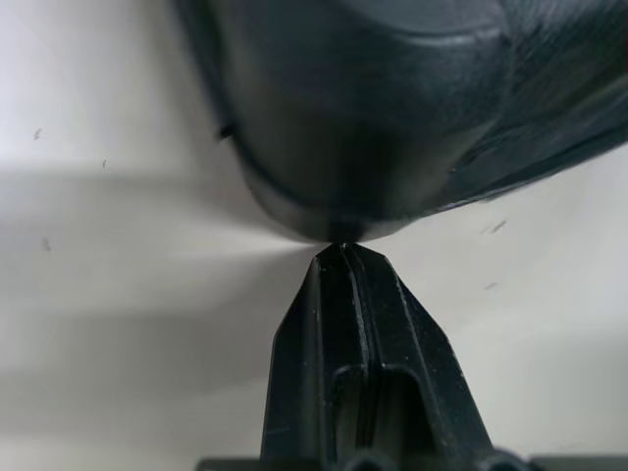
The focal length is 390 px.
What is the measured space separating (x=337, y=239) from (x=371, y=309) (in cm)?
2.2

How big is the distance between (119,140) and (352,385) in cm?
7.0

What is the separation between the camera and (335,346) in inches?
2.45

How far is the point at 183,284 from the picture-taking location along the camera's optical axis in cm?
9.5

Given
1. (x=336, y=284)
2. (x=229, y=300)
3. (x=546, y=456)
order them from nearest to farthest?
(x=546, y=456) < (x=336, y=284) < (x=229, y=300)

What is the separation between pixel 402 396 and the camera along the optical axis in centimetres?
6.0

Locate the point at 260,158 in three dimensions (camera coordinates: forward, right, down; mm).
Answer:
(77, -11, -16)

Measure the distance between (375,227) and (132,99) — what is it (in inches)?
2.32

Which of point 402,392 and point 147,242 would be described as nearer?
point 402,392

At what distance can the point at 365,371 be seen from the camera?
0.198ft

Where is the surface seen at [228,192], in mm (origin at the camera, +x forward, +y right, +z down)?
(89, -20, -10)

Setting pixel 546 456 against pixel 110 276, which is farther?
pixel 110 276

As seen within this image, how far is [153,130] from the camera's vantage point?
0.274 feet

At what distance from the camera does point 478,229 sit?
9.6cm

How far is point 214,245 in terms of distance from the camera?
0.093 metres

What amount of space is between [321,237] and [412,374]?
38mm

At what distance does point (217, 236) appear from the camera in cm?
9.3

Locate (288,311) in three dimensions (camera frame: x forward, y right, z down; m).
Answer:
(0.075, -0.005, 0.014)

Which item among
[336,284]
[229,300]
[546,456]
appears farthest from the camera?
[229,300]

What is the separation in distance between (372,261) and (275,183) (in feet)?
0.085

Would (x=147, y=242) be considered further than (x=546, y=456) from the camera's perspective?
Yes

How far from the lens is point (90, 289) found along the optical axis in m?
0.093
